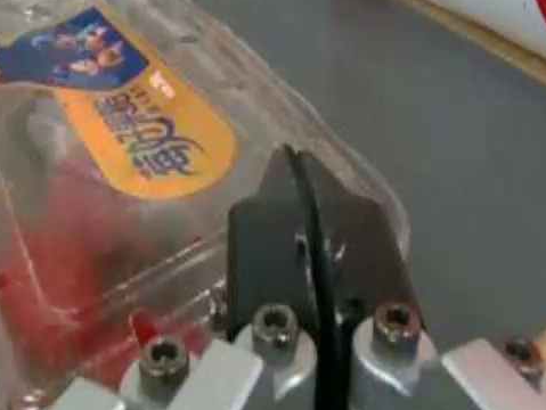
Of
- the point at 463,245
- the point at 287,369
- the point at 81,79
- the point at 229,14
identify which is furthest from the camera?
the point at 229,14

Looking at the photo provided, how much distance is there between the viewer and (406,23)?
316mm

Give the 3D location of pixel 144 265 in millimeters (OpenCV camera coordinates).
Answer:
(-41, 15, 177)

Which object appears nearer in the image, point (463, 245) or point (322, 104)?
point (463, 245)

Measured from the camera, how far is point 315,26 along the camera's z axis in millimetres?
307

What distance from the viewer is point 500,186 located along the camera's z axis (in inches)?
8.68

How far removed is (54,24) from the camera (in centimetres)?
27.7

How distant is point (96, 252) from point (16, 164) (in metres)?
0.050

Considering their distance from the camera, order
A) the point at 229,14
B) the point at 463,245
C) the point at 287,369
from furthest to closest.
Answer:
the point at 229,14, the point at 463,245, the point at 287,369

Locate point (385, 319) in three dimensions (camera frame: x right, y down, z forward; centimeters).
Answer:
(2.0, 1.5, 9.8)

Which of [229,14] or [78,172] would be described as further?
[229,14]

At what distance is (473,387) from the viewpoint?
0.259ft

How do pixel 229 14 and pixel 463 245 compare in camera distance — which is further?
pixel 229 14

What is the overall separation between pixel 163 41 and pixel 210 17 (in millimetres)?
35

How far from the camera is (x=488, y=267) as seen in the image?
190mm

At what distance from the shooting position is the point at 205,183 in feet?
0.680

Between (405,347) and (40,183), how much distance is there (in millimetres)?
149

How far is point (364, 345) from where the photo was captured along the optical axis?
0.096 meters

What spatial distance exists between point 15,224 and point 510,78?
230mm

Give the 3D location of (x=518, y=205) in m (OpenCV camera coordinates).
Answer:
(0.092, 0.000, 0.214)

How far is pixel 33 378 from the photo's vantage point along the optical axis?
0.148 meters

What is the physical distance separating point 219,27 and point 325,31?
0.058m

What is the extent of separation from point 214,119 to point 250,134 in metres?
0.017
